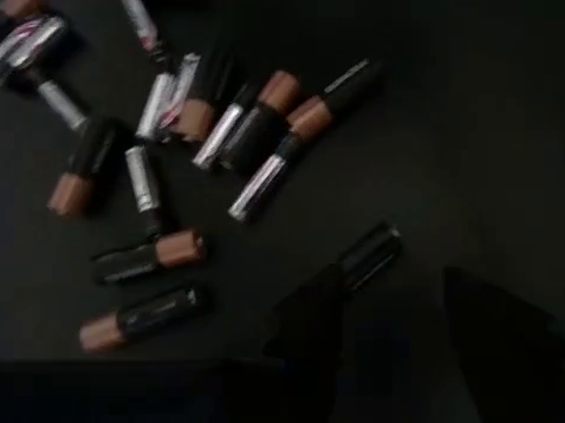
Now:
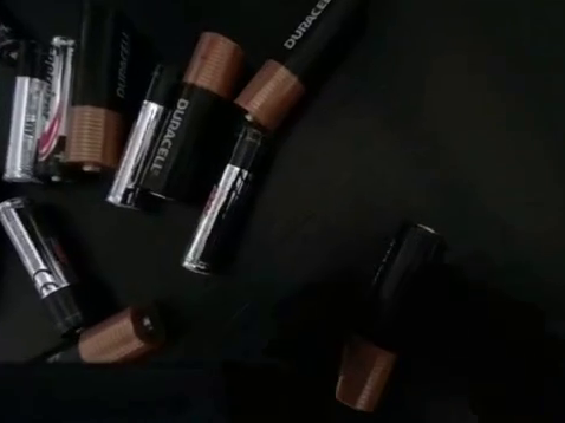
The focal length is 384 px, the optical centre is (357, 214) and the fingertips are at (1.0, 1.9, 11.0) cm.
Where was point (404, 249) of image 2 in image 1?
[371, 242]
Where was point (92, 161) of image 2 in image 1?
[190, 135]
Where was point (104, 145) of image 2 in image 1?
[200, 127]
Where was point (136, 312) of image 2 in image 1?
[195, 232]
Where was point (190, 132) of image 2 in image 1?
[254, 131]
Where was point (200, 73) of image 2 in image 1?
[269, 96]
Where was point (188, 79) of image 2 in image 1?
[260, 98]
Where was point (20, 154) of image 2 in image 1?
[149, 121]
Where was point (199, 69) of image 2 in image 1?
[268, 93]
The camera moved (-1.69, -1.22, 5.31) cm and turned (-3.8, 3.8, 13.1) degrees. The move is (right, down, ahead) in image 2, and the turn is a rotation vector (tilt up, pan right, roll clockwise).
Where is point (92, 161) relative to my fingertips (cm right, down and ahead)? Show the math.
Match in image 1: (190, 135)
Lens distortion: small
Corrected for the turn = (190, 135) rotated by (3.8, -3.8, -13.1) degrees = (139, 150)
Shift in x = 139 - 92 = 47 px
Pixels from centre = 139 - 357 = -218 px
Depth = (focal length · move right - pixels from centre · move ahead) / shift = (384 · (-1.69) - (-218) · 5.31) / 47 = (-648.96 - (-1157.58)) / 47 = 508.62 / 47 = 10.8 cm
Right of the camera = (x - centre x) · depth / focal length = (92 - 357) · 10.8 / 384 = -7.5 cm
Down from the camera = (y - centre y) · depth / focal length = (161 - 214) · 10.8 / 384 = -1.5 cm
Offset = (right, down, depth) - fingertips = (-7.5, -1.5, 10.8) - (1.0, 1.9, 11.0) = (-8.5, -3.4, -0.2) cm
If I closed now, would that point be between the fingertips? no
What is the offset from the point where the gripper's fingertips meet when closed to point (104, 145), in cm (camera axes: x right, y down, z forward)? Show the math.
Match in image 1: (200, 127)
Lens distortion: small
Corrected for the turn = (200, 127) rotated by (3.8, -3.8, -13.1) degrees = (147, 140)
Shift in x = 147 - 104 = 43 px
Pixels from centre = 147 - 357 = -210 px
Depth = (focal length · move right - pixels from centre · move ahead) / shift = (384 · (-1.69) - (-210) · 5.31) / 43 = (-648.96 - (-1115.1)) / 43 = 466.14 / 43 = 10.8 cm
Right of the camera = (x - centre x) · depth / focal length = (104 - 357) · 10.8 / 384 = -7.1 cm
Down from the camera = (y - centre y) · depth / focal length = (145 - 214) · 10.8 / 384 = -1.9 cm
Offset = (right, down, depth) - fingertips = (-7.1, -1.9, 10.8) - (1.0, 1.9, 11.0) = (-8.1, -3.8, -0.2) cm
If I closed now, would that point be between the fingertips? no
